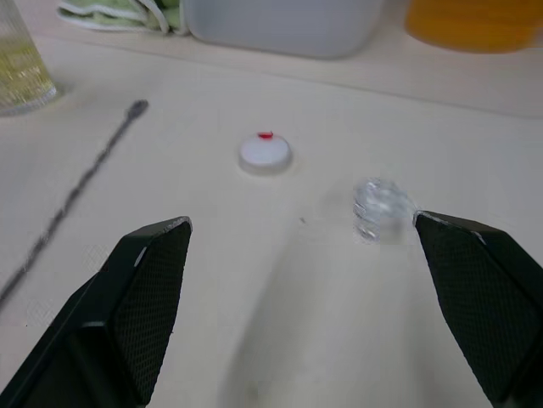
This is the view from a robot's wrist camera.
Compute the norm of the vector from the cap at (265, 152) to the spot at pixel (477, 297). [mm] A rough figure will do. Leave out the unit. 191
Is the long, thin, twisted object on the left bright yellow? No, it's dark grey
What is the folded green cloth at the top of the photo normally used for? Wiping or cleaning
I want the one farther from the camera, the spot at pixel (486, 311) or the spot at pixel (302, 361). spot at pixel (302, 361)
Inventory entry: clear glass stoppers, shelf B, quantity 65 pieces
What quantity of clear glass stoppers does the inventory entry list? The entry lists 65 pieces.
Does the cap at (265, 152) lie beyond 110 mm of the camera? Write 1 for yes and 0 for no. 1
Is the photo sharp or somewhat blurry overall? Somewhat blurry
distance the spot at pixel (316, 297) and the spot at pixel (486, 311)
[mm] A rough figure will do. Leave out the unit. 111
